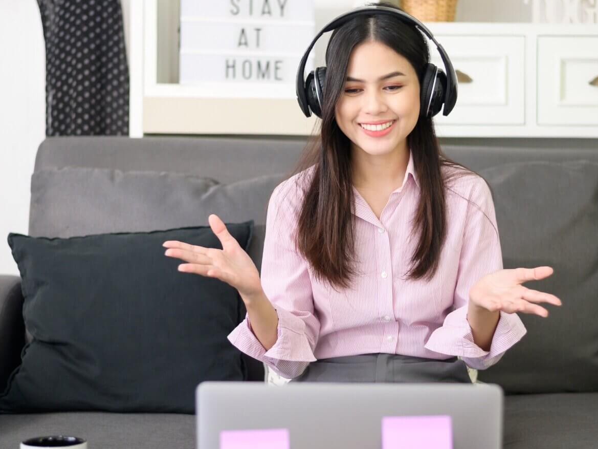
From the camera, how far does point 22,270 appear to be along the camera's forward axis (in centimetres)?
181

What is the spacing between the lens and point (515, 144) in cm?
261

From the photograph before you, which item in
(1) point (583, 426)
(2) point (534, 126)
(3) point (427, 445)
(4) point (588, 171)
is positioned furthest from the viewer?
(2) point (534, 126)

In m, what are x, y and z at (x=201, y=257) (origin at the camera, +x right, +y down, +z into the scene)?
(-0.13, 0.04, 1.21)

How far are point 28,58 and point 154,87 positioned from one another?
0.53 metres

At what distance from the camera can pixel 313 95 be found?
1.56m

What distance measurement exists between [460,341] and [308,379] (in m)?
0.26

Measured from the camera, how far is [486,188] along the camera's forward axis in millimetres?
1630

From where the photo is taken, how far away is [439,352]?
4.85ft

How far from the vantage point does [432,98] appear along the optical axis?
4.97ft

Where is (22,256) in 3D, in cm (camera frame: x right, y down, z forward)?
(-54, 6, 180)

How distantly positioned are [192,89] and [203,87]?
1.2 inches

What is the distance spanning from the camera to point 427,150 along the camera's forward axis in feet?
5.25

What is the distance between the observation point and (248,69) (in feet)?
7.87

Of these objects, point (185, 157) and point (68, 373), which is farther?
point (185, 157)

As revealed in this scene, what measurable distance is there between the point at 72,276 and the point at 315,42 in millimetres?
664

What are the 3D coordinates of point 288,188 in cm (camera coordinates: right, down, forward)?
(-2, -7, 164)

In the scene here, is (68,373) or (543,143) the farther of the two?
(543,143)

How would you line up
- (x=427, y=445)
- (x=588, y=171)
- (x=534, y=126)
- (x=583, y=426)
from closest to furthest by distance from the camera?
(x=427, y=445)
(x=583, y=426)
(x=588, y=171)
(x=534, y=126)

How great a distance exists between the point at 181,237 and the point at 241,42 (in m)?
0.79

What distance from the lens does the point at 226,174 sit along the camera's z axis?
2.10 meters

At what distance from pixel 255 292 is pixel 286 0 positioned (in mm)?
1313
